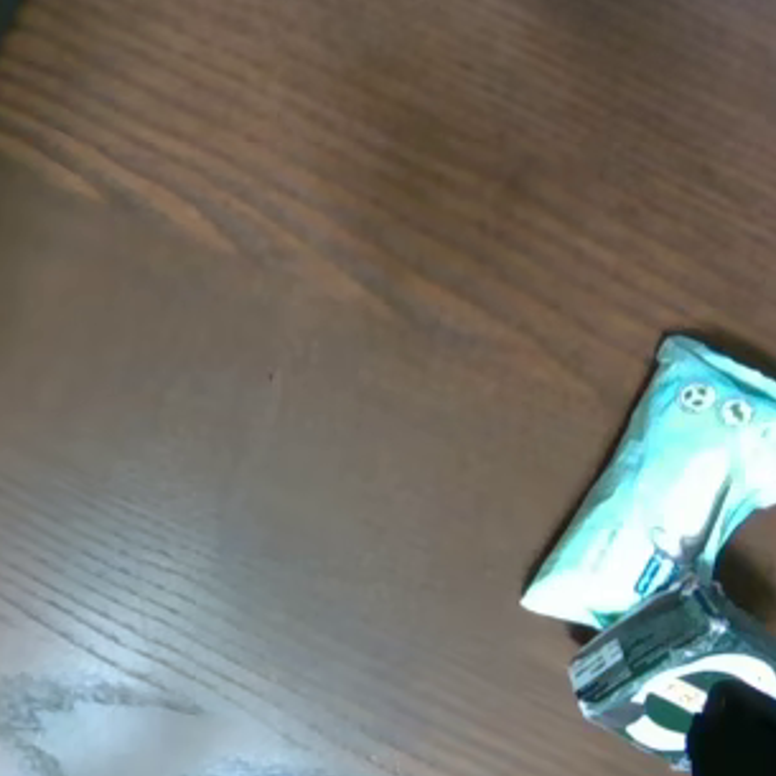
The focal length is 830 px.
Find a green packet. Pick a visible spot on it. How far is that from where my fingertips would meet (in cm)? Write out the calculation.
Where the fingertips would meet: at (274, 732), depth ≈ 9.5 cm
Green packet: at (688, 642), depth ≈ 28.9 cm
Forward = object depth - fingertip depth = 28.9 - 9.5 = 19.4 cm
Right of the fingertips ≈ 14.4 cm
Down from the fingertips ≈ 3.7 cm
Straight-line distance = sqrt(forward^2 + right^2 + down^2) = sqrt(19.4^2 + 14.4^2 + 3.7^2) = 24.4 cm
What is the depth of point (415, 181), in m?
0.337
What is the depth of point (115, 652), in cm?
34.4
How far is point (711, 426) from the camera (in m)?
0.311
